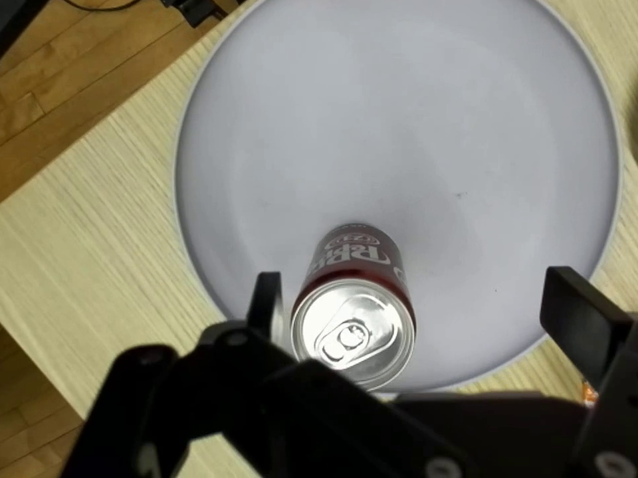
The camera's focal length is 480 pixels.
From the camera's viewpoint, the closer of point (276, 184) and point (317, 374) is point (317, 374).
The direct distance between point (256, 52) and point (317, 374) works out to 24.0cm.
Point (256, 52) appears at a camera distance of 28.7cm.
The z-distance from the camera to point (361, 88) is 29.0cm.
The range from the camera to point (589, 34) is 27.8cm.
The range from the camera to point (249, 139) is 30.0cm.
